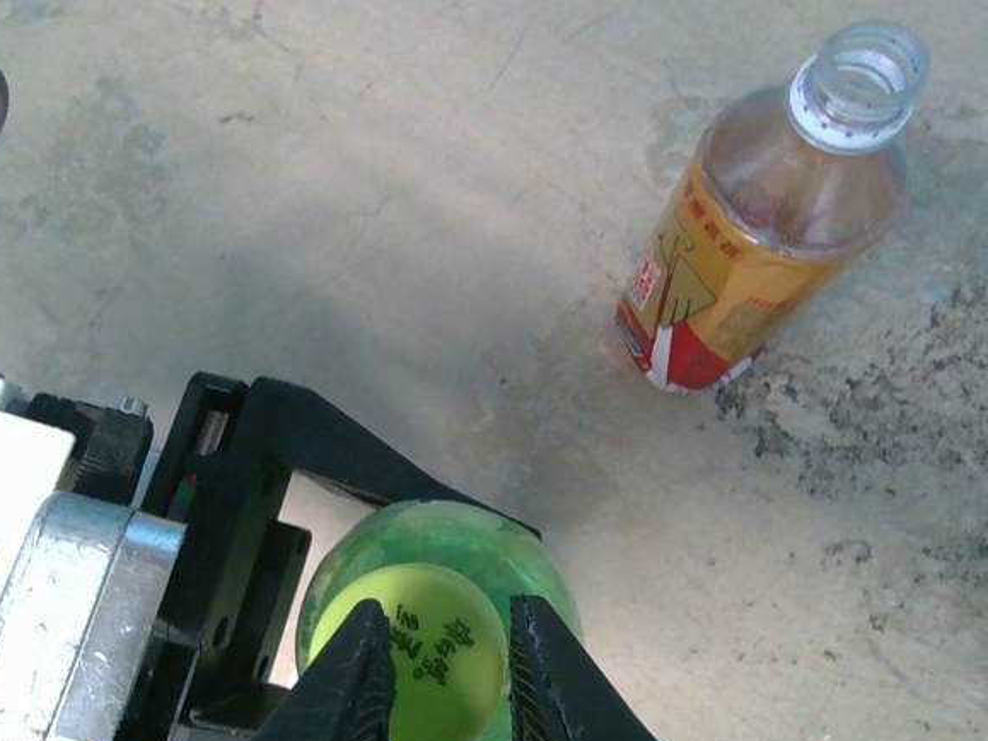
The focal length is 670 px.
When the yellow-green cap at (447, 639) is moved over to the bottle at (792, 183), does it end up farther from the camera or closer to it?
farther
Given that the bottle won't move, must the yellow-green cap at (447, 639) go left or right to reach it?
right
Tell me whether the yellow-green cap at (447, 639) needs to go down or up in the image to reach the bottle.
up
